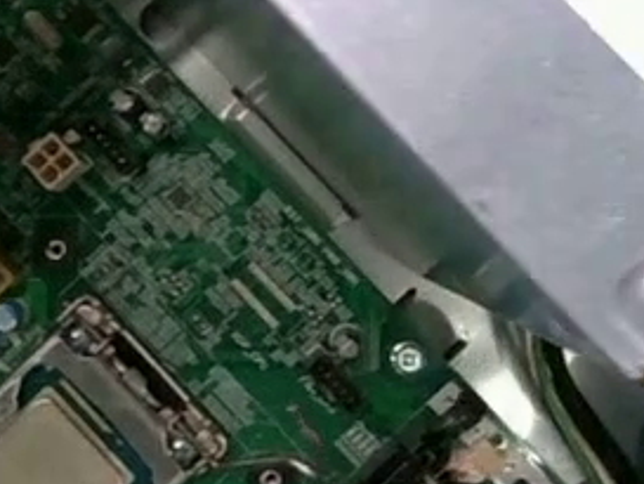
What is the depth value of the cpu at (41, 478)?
It's roughly 21.9 centimetres from the lens.
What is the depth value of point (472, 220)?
It's roughly 8.6 centimetres from the lens.
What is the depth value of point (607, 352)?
It's roughly 8.5 centimetres from the lens.
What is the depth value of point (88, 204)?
It's roughly 22.3 centimetres from the lens.
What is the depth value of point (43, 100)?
It's roughly 22.1 centimetres from the lens.
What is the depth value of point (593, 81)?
It's roughly 8.4 centimetres from the lens.
